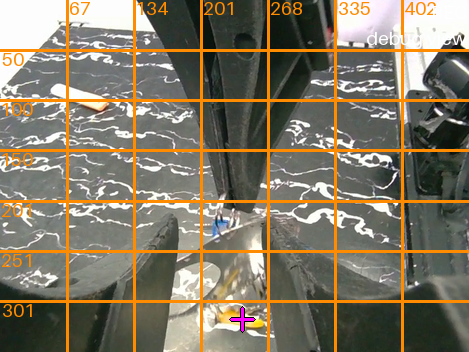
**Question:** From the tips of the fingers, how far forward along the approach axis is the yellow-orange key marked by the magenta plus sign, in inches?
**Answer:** 0.9 in.

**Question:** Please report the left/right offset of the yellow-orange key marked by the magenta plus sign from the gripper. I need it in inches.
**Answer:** Right by 0.8 in.

